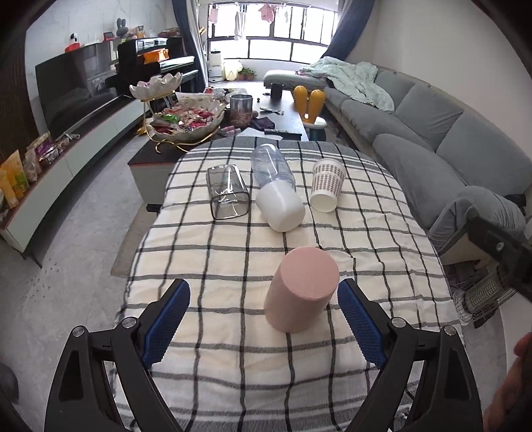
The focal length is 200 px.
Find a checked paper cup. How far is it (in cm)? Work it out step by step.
Pixel: (326, 188)
Edges: (311, 184), (342, 187)
Apparent span = sqrt((342 - 311)**2 + (187 - 184)**2) = 31 px
Physical span ~ 5.9 cm
Depth = focal length * physical span / apparent span = 200 * 5.9 / 31 = 38.1 cm
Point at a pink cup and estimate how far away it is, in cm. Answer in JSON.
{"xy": [301, 288], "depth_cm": 17.0}
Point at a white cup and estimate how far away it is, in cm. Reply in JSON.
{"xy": [281, 208], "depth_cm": 30.7}
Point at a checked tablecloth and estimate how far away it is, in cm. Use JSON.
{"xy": [233, 253], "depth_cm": 31.1}
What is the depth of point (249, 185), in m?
0.419
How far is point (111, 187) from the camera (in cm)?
113.9
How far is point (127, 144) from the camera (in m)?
1.550
